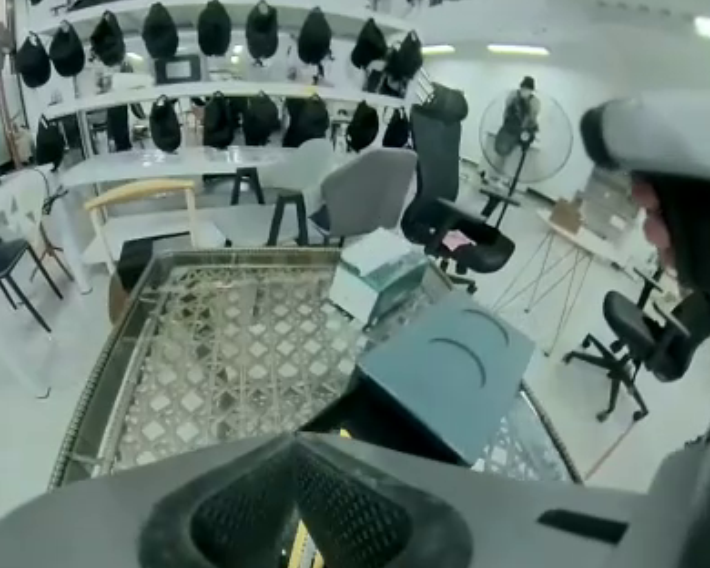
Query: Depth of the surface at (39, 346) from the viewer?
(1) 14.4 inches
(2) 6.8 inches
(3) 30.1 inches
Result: (3)
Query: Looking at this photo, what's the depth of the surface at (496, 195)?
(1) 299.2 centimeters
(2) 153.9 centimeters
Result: (2)
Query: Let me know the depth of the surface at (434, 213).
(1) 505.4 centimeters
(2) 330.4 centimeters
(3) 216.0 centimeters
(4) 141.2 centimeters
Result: (4)
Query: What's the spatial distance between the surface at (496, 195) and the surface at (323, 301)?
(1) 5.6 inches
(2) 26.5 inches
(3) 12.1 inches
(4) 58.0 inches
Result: (4)
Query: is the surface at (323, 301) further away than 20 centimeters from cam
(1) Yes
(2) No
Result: (1)
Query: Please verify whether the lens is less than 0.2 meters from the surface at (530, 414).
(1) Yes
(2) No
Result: (2)
